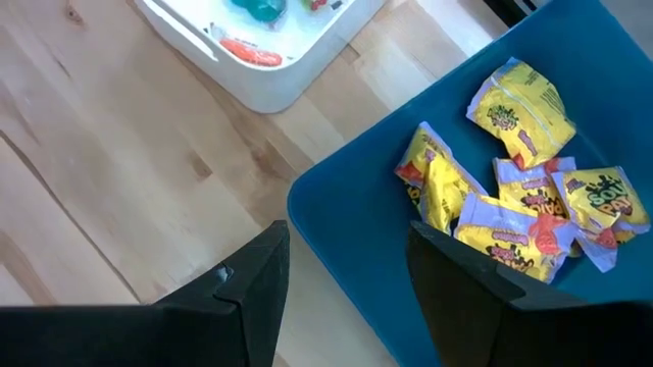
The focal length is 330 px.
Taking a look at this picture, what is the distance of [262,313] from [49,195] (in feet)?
0.72

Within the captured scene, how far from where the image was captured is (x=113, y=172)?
22.1 cm

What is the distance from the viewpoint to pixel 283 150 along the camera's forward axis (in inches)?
9.47

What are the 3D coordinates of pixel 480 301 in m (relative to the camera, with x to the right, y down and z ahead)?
(0.031, 0.024, 0.067)

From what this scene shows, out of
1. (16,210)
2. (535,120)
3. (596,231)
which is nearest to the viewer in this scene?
(16,210)

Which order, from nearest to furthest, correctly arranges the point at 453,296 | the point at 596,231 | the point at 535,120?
the point at 453,296
the point at 596,231
the point at 535,120

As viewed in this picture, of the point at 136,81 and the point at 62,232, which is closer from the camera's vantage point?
the point at 62,232

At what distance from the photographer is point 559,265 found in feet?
0.77

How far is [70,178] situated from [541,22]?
34.9 centimetres

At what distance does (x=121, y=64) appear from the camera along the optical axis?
0.23 meters

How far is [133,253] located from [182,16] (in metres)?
0.15

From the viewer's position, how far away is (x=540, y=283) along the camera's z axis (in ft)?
0.22

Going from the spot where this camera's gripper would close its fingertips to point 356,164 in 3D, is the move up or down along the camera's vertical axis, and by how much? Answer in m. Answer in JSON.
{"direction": "up", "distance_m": 0.031}

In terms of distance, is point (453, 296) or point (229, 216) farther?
point (229, 216)

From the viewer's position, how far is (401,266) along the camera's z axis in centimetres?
23.7

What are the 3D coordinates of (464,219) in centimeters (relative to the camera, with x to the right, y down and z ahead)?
(9.6, 2.6, 22.8)

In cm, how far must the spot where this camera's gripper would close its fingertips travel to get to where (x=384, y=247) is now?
13.5

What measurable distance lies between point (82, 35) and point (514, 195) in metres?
0.34

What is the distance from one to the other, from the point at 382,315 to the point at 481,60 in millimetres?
188

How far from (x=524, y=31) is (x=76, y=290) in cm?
35.2

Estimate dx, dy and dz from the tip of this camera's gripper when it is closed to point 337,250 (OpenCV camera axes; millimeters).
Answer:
(-2, 30, 124)

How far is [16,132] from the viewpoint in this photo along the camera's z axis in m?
0.22

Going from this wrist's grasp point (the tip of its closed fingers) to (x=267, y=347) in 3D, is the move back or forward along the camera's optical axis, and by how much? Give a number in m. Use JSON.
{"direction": "back", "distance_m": 0.032}

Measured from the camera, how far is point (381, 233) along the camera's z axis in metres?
0.24

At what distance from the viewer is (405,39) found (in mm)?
274

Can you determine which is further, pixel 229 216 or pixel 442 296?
pixel 229 216

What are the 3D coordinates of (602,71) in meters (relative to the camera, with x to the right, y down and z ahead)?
(0.203, -0.080, 0.241)
